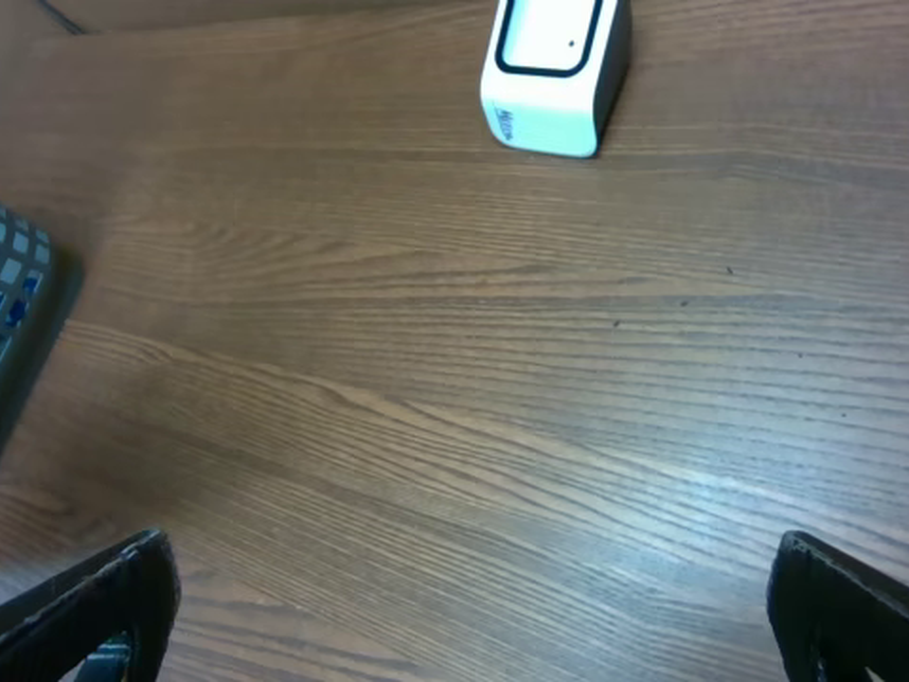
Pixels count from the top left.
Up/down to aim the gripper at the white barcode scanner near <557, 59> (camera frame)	up
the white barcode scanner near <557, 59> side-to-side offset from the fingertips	right: 2.3 inches
